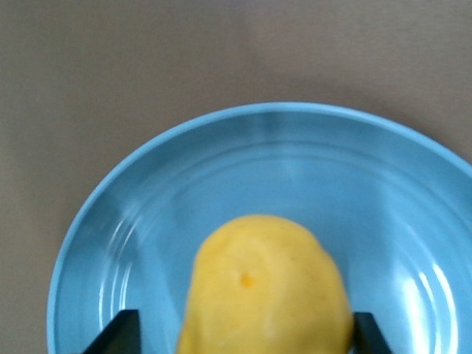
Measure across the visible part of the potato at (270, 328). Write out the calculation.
Physical size ≈ 5.7 cm
Opposite edges: (186, 311), (351, 346)
Size in pixels = sqrt((351 - 186)^2 + (346 - 311)^2) = 169 px
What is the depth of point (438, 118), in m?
0.148
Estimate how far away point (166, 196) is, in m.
0.154
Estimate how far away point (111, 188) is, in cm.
15.0
